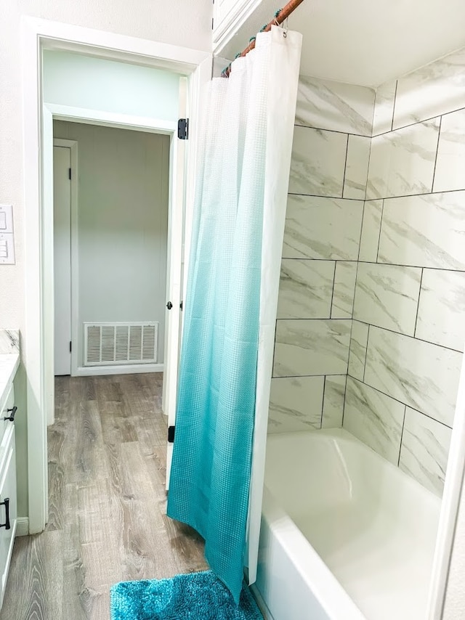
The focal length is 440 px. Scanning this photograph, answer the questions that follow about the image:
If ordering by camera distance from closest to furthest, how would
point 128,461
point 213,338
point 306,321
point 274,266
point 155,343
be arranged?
point 274,266 → point 213,338 → point 306,321 → point 128,461 → point 155,343

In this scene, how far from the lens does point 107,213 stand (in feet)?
13.4

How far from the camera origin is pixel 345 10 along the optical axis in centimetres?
147

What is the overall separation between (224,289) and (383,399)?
97cm

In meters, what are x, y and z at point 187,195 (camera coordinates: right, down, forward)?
(-0.22, -0.54, 2.08)

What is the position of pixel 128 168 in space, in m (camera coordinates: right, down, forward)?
(-0.96, -1.32, 4.09)

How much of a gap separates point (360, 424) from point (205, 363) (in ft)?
3.02

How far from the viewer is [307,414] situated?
7.46 feet

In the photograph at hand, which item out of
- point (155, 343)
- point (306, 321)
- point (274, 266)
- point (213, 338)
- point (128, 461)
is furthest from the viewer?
point (155, 343)

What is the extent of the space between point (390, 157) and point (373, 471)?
57.4 inches

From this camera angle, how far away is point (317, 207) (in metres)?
2.12

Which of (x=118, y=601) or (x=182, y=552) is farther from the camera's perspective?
(x=182, y=552)

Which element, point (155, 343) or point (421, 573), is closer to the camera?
point (421, 573)

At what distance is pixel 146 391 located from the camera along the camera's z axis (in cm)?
385

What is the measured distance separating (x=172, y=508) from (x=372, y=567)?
2.86ft

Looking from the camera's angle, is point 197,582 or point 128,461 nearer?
point 197,582

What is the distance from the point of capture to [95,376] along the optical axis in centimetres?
417

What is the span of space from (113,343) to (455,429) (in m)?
3.91

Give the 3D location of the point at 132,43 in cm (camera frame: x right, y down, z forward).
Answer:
(-41, -108, 178)

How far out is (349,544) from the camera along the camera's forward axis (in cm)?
186

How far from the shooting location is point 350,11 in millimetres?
1468

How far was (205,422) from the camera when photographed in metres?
1.83

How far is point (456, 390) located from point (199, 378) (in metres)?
1.00
